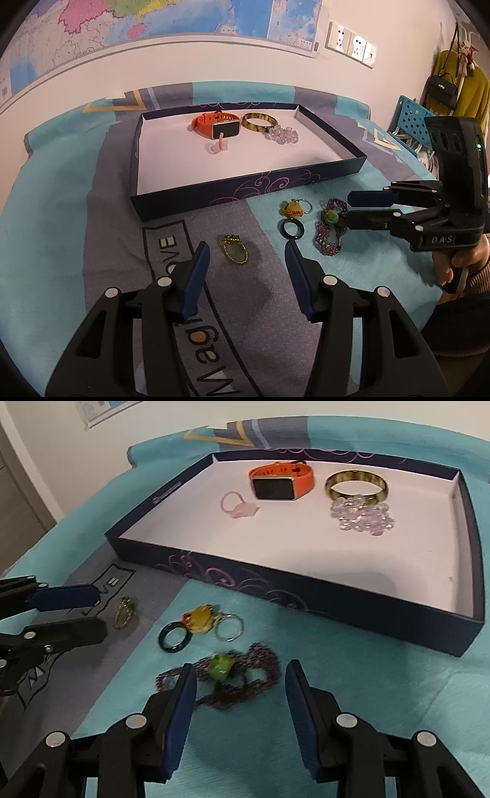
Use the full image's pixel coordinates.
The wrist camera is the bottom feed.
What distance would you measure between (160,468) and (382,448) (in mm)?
381

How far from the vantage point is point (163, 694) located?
0.094 meters

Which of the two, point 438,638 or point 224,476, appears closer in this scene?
point 438,638

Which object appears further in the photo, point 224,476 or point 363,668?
point 224,476

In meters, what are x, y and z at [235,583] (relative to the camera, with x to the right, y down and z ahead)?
(-0.006, -0.010, 0.177)

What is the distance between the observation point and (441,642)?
113mm

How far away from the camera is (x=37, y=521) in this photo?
1071 mm

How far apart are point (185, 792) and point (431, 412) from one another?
43.4 cm

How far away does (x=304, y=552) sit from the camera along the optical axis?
19.5 cm

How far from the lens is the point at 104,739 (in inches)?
2.52

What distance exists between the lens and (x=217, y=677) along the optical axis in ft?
0.460

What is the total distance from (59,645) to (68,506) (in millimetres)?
1273

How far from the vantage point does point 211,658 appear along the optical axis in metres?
0.156

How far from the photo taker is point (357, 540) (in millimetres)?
189

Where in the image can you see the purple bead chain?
[264, 656]

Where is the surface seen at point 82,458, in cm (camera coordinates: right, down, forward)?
(-53.1, -46.9, 70.5)

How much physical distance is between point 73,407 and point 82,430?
86mm

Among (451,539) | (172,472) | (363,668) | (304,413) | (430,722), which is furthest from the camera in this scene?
(172,472)
